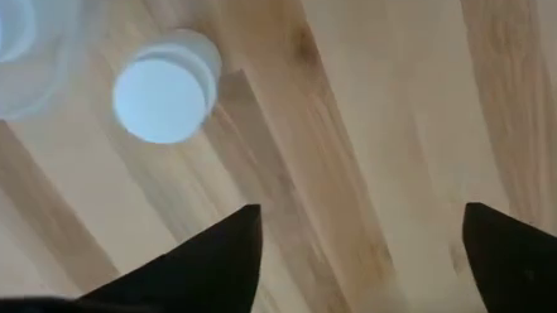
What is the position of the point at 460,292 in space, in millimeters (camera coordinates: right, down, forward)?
(148, 111, 317)

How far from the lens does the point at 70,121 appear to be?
0.804ft

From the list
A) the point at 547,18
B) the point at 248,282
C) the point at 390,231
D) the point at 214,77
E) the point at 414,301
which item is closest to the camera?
the point at 248,282

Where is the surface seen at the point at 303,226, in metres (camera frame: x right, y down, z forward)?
(0.018, 0.048, 0.283)

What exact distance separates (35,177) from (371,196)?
20.7cm

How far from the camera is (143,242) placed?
28.2 cm

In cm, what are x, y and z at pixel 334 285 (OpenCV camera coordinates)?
(4.2, 9.8, 30.7)

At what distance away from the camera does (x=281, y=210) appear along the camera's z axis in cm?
27.6

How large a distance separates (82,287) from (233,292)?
0.819 feet

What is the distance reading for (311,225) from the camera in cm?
28.2

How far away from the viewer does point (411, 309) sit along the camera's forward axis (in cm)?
32.2

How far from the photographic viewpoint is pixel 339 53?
234 millimetres

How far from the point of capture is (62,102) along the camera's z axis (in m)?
0.240

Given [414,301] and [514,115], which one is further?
[414,301]

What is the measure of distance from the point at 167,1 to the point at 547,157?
26.6 cm

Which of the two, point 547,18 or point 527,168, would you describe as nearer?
point 547,18

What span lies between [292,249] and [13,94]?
0.619 ft

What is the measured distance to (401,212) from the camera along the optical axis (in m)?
0.282

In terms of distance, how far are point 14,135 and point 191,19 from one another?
0.393ft

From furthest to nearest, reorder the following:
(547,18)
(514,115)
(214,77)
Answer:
(514,115) > (547,18) > (214,77)

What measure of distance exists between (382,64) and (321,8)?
1.92 inches

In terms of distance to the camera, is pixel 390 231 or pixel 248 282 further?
pixel 390 231

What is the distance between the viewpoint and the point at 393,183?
10.70 inches
